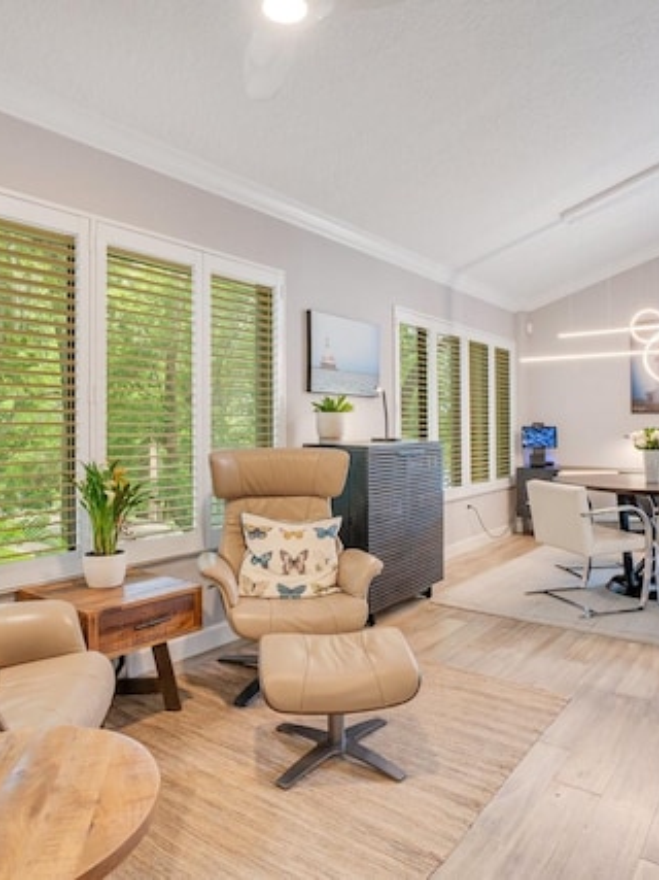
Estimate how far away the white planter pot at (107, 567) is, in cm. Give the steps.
Opposite edges: (82, 569), (127, 569)
Physical size ≈ 19.6 cm
Apparent size = 127 - 82 = 45 px
Focal length ≈ 600 px
Distance from the camera = focal length * physical size / apparent size = 600 * 19.6 / 45 = 261.3 cm
